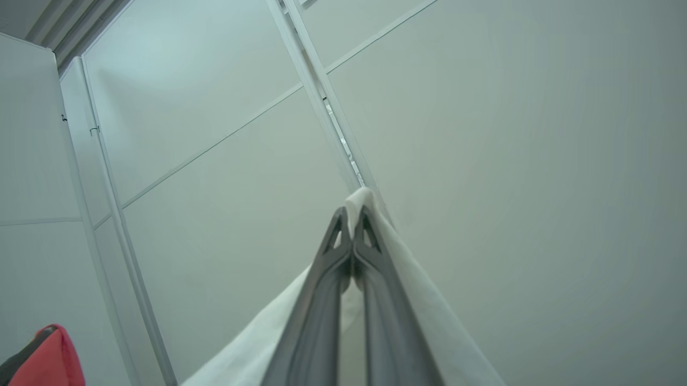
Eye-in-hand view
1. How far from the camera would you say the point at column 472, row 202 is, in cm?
65.4 cm
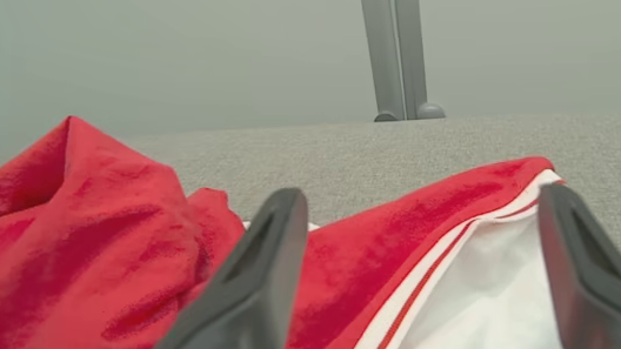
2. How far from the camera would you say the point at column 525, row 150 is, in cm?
37.6 cm
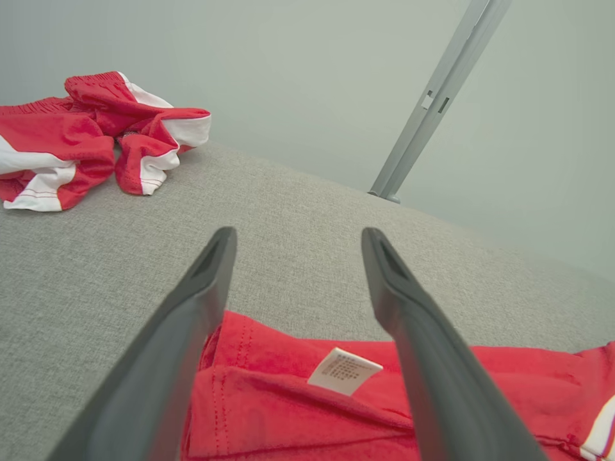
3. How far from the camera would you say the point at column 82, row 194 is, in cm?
23.1 cm
